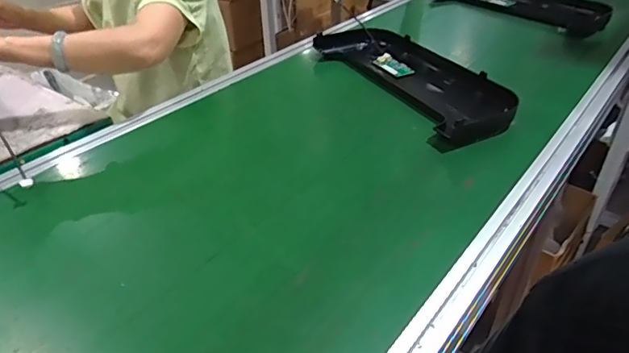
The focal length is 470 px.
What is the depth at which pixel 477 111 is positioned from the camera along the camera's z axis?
34.07 inches

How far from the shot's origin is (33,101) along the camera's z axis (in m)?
0.923

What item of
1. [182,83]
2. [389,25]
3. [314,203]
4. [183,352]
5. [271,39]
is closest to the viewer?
[183,352]

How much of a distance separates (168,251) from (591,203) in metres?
1.236

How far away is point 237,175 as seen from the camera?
0.789 metres

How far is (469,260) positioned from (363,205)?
16.8 cm

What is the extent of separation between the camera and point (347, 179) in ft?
2.337

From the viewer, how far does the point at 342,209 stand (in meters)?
0.677

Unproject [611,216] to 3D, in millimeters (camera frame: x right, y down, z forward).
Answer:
(1045, 140, 1660)

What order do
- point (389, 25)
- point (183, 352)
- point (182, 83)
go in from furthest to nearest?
point (389, 25) > point (182, 83) > point (183, 352)

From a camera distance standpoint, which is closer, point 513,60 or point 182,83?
point 182,83

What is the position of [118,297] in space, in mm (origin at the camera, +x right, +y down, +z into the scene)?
(-223, 138, 538)

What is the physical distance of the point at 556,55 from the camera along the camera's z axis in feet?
3.995

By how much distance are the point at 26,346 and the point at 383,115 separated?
2.126 feet

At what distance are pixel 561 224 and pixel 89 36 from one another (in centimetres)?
117.6

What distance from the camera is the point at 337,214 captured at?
667 millimetres

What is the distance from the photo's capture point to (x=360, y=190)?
696mm

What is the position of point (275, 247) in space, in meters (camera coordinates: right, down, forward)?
(-0.051, 0.092, 0.614)

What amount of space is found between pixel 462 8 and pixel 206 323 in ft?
4.159

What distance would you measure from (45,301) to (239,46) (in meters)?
2.011

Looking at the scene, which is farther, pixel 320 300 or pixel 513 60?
pixel 513 60

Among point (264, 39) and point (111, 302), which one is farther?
point (264, 39)

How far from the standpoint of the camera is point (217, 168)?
795 mm
